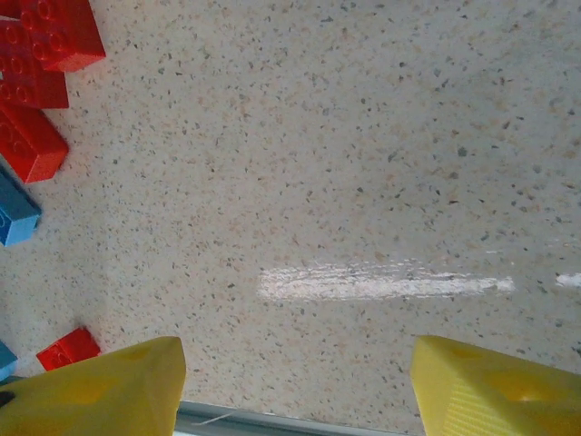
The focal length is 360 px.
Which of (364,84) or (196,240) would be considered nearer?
(364,84)

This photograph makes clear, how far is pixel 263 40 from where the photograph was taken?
0.547 feet

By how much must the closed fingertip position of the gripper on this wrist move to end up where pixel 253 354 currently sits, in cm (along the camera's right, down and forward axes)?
(-2.6, 5.2, 13.8)

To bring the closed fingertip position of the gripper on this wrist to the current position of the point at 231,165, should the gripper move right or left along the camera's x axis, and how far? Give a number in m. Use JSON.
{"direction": "left", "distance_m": 0.035}

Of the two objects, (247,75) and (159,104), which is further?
(159,104)

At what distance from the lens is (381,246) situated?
0.174 metres

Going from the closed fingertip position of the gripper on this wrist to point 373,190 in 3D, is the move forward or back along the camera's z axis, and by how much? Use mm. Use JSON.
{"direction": "forward", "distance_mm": 74}

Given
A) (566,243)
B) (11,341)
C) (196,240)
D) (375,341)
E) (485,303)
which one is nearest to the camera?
(566,243)

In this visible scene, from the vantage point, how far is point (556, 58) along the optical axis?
0.126m

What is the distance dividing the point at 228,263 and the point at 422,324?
114 millimetres

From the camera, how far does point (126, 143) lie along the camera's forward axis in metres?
0.221

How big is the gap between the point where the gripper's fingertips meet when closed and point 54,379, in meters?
0.054

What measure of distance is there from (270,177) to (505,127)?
10.8 cm

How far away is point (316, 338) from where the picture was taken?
0.207 meters

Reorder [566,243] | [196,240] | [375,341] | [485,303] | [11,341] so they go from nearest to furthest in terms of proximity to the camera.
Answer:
[566,243], [485,303], [375,341], [196,240], [11,341]

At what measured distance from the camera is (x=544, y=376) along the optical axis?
67mm

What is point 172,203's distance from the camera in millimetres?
221

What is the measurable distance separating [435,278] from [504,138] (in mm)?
68

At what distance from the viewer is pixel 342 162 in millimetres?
169

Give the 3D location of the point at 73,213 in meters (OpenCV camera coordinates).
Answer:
(-0.163, -0.006, 0.264)

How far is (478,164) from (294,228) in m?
0.092

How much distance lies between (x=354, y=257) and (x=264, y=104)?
0.292 feet

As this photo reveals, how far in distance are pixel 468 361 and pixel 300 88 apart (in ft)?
0.442

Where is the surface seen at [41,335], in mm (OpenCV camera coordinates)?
(-243, 110, 341)

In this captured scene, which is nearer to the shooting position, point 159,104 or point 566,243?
point 566,243

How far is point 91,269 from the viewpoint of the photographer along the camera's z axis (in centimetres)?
27.6

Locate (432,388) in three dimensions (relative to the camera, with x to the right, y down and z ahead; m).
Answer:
(0.032, 0.038, 0.081)
